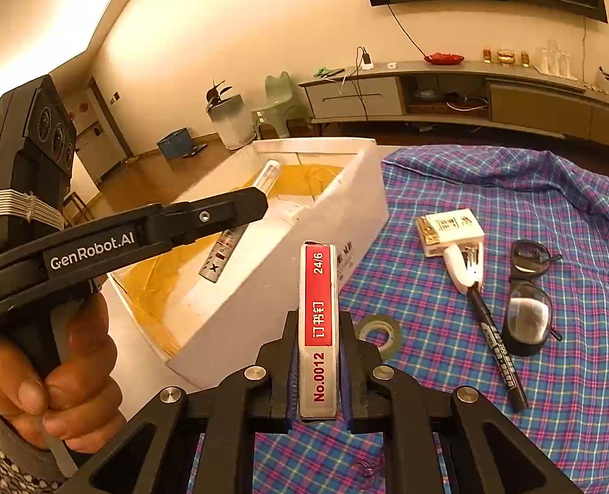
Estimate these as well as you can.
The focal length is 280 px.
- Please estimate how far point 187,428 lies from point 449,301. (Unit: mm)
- roughly 262 mm
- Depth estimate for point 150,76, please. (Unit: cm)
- I'd say 260.2 cm.
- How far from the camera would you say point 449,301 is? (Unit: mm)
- About 252 mm.
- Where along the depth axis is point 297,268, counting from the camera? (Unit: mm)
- The depth is 232 mm.
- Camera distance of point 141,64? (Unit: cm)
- It's roughly 252.0 cm from the lens.
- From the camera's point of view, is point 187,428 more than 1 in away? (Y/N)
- Y
